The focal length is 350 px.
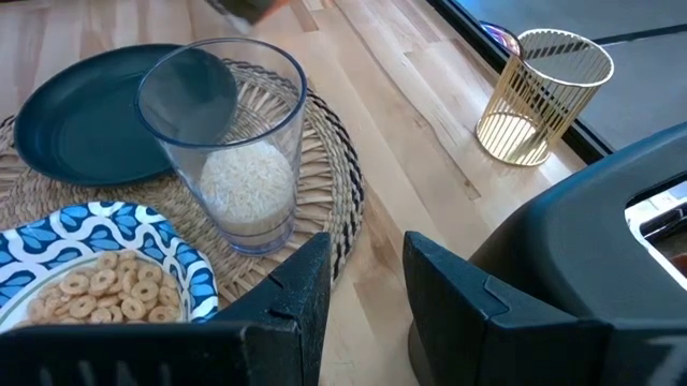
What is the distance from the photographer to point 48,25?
470 mm

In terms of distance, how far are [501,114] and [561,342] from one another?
32.4 cm

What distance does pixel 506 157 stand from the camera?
0.348m

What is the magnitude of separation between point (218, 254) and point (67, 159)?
0.176 meters

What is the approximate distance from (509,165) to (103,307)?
0.353m

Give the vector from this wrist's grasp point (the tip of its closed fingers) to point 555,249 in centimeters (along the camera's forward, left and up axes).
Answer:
(0.8, -6.1, -0.1)

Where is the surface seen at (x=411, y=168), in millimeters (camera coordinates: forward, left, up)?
(344, -67, 22)

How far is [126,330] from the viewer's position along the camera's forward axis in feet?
0.113

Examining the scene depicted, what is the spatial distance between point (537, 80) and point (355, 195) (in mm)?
177

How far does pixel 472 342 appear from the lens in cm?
6.7

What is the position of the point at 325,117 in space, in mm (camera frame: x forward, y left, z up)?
(373, 18, 78)

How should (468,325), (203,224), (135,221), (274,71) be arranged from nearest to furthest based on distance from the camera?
1. (468,325)
2. (274,71)
3. (135,221)
4. (203,224)

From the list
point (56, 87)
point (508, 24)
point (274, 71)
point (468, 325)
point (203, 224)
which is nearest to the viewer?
point (468, 325)

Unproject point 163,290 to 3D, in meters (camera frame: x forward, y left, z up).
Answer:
(0.222, 0.114, -0.063)

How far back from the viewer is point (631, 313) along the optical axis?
105mm

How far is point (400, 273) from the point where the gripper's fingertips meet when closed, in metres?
0.182

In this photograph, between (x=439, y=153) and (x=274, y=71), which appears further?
(x=439, y=153)

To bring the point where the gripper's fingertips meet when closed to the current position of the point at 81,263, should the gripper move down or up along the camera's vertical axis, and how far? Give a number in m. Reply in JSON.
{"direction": "down", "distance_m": 0.036}

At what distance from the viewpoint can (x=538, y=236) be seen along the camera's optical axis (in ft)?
0.403

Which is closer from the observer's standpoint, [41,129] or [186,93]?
[186,93]

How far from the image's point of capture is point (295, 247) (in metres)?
0.286

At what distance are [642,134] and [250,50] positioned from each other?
77.69 inches

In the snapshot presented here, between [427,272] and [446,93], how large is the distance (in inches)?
14.39

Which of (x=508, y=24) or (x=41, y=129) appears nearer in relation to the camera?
(x=41, y=129)

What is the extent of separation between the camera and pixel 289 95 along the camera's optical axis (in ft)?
0.669

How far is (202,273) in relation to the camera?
0.734 feet

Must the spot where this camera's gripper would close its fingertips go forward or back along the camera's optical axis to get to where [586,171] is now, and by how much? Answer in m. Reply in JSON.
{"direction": "forward", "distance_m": 0.035}
